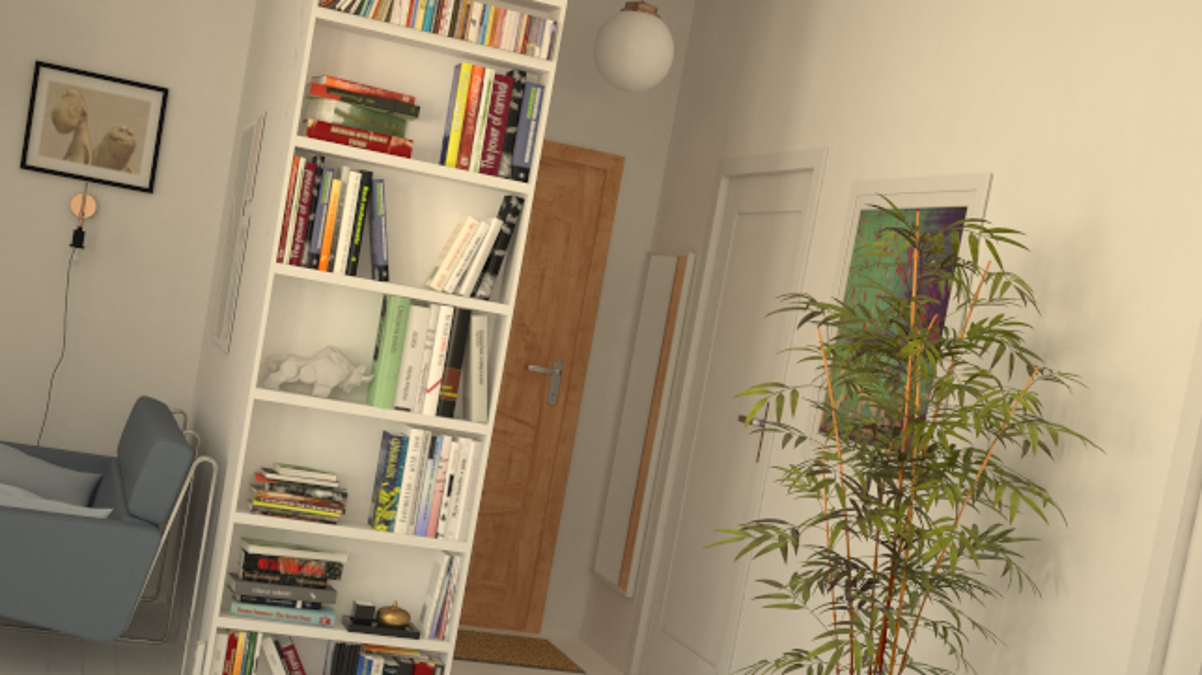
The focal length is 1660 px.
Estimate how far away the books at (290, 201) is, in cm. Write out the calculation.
Opposite edges: (297, 155), (281, 262)
Actual span ≈ 31.1 cm
Span in the image = √((297 - 281)² + (262 - 155)²) = 108 px
Depth = focal length × actual span / span in the image = 1660 × 31.1 / 108 = 478.0 cm
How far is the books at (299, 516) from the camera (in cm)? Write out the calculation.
Opposite edges: (251, 507), (337, 522)
Actual span ≈ 25.4 cm
Span in the image = √((337 - 251)² + (522 - 507)²) = 87 px
Depth = focal length × actual span / span in the image = 1660 × 25.4 / 87 = 484.6 cm
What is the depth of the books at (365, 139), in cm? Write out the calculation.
Opposite edges: (305, 126), (412, 150)
Actual span ≈ 31.6 cm
Span in the image = √((412 - 305)² + (150 - 126)²) = 110 px
Depth = focal length × actual span / span in the image = 1660 × 31.6 / 110 = 476.9 cm
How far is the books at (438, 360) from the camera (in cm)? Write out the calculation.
Opposite edges: (445, 305), (425, 414)
Actual span ≈ 33.1 cm
Span in the image = √((445 - 425)² + (414 - 305)²) = 111 px
Depth = focal length × actual span / span in the image = 1660 × 33.1 / 111 = 495.0 cm
